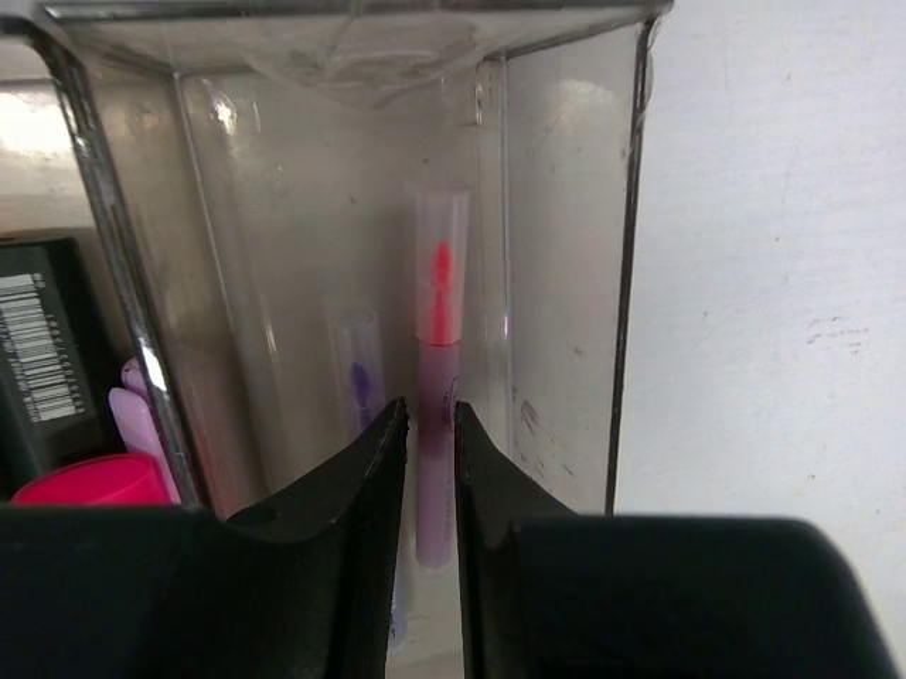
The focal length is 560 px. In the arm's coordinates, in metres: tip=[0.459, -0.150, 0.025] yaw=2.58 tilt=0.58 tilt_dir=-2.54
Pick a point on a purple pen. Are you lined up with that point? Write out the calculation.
Purple pen: pixel (356, 375)
Spot straight below the gripper: (426, 403)
Gap right in the image ≈ -0.018 m
Gap up in the image ≈ 0.006 m
Image right, in the arm's axes = (cos(yaw), sin(yaw)) = (cos(2.58), sin(2.58)) = (-0.846, 0.533)
Image up, in the arm's axes = (-sin(yaw), cos(yaw)) = (-0.533, -0.846)
Move = gap right × image right + gap up × image up = -0.018 × (-0.846, 0.533) + 0.006 × (-0.533, -0.846) = (0.012, -0.015) m
Target = tip + move = (0.459, -0.150) + (0.012, -0.015) = (0.471, -0.165) m
Length of the move = √(0.012² + (-0.015)²) = 0.019 m
Lined up (within 0.02 m)? 0.019 < 0.02, so yes
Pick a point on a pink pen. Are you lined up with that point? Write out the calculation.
Pink pen: pixel (439, 283)
Spot straight below the gripper: (426, 403)
Gap right in the image ≈ 0.003 m
Gap up in the image ≈ 0.034 m
Image right, in the arm's axes = (cos(yaw), sin(yaw)) = (cos(2.58), sin(2.58)) = (-0.846, 0.533)
Image up, in the arm's axes = (-sin(yaw), cos(yaw)) = (-0.533, -0.846)
Move = gap right × image right + gap up × image up = 0.003 × (-0.846, 0.533) + 0.034 × (-0.533, -0.846) = (-0.021, -0.027) m
Target = tip + move = (0.459, -0.150) + (-0.021, -0.027) = (0.438, -0.177) m
Length of the move = √((-0.021)² + (-0.027)²) = 0.034 m
Lined up (within 0.02 m)? 0.034 ≥ 0.02, so no
